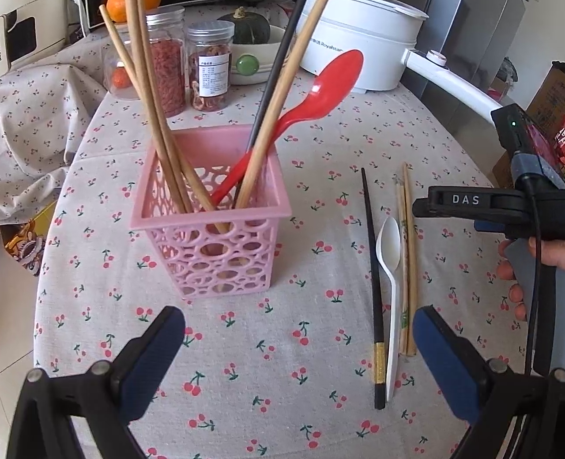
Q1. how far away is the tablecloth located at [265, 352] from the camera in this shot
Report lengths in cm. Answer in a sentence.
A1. The estimated depth of the tablecloth located at [265, 352] from the camera is 17.8 cm.

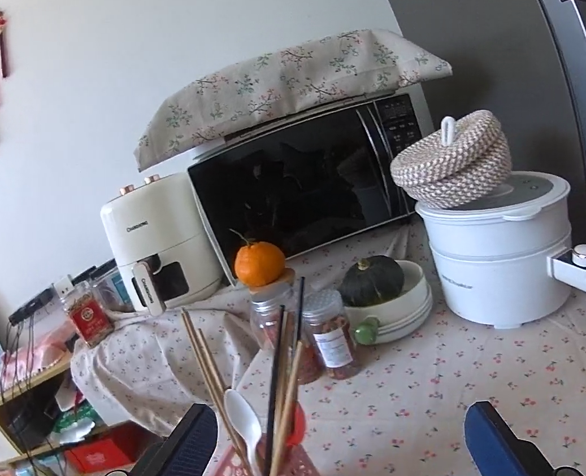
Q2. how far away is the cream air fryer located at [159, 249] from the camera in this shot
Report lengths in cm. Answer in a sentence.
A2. The estimated depth of the cream air fryer located at [159, 249] from the camera is 71.1 cm.

